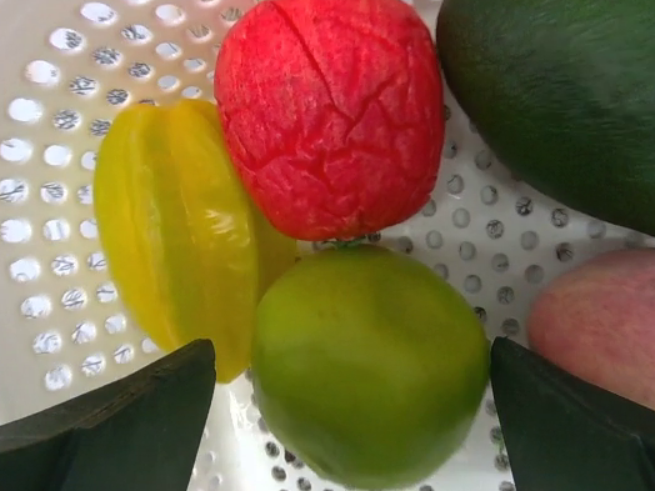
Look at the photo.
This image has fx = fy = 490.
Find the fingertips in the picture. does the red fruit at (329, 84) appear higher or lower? Higher.
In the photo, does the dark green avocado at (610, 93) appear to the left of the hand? Nope.
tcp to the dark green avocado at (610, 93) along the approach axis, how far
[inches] 0.7 in forward.
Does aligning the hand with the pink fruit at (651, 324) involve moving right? Yep.
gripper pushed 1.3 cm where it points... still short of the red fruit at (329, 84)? Yep.
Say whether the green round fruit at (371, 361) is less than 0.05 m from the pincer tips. Yep.
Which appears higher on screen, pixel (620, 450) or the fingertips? The fingertips.
